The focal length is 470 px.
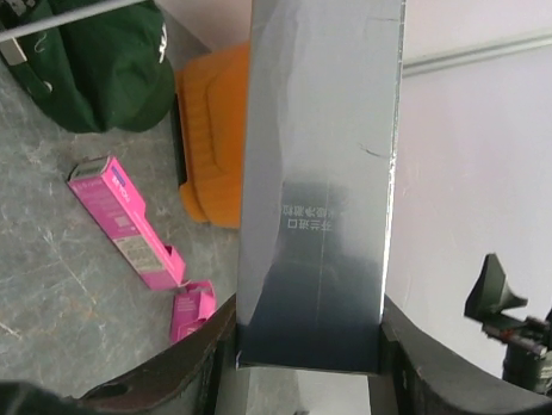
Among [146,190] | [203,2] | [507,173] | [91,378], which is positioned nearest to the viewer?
[91,378]

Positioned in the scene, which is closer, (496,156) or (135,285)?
(135,285)

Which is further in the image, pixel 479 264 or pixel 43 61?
pixel 479 264

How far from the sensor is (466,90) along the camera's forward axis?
0.980 metres

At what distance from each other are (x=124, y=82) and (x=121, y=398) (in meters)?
0.432

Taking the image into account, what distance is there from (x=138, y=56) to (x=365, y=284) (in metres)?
0.414

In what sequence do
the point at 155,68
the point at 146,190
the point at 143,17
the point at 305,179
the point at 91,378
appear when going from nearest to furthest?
the point at 305,179 < the point at 91,378 < the point at 143,17 < the point at 155,68 < the point at 146,190

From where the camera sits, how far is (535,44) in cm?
93.6

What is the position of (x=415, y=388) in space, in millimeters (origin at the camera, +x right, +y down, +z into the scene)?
(21, 28, 69)

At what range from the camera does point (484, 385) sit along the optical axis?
0.068 m

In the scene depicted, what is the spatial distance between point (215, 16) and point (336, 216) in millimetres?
707

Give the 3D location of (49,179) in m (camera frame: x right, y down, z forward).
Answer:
(-0.197, -0.024, 0.426)

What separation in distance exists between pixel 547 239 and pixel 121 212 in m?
0.842

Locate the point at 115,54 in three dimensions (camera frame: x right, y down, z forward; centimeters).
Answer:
(-14.1, -13.5, 43.4)

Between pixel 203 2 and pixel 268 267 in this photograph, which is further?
pixel 203 2

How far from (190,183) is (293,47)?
0.538 metres

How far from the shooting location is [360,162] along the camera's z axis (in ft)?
0.363

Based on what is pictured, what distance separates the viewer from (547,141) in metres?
0.927

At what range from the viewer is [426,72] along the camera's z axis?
3.300 feet

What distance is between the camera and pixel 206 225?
0.710 m

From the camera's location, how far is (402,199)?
100.8 cm

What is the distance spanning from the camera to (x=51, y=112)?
43.0 centimetres

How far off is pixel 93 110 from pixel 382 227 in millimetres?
385
